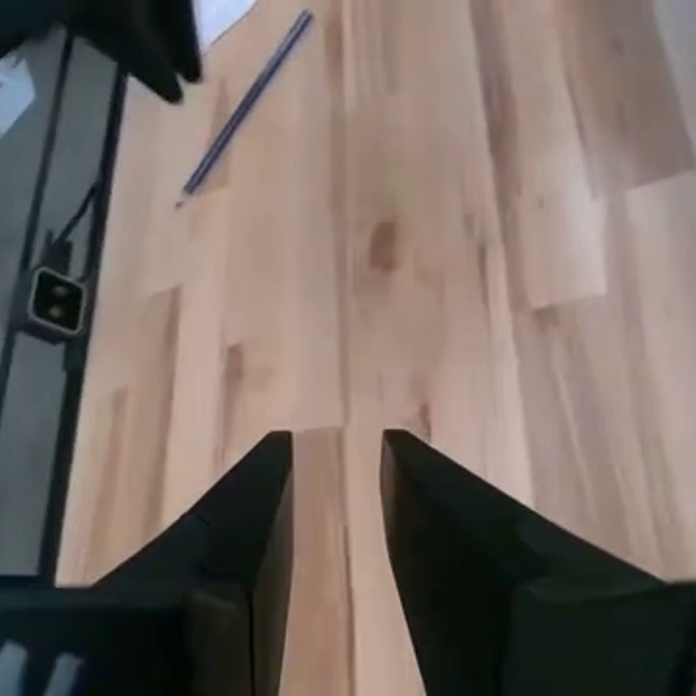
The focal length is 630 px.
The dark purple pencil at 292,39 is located 17.3 in from the end effector's fingertips.
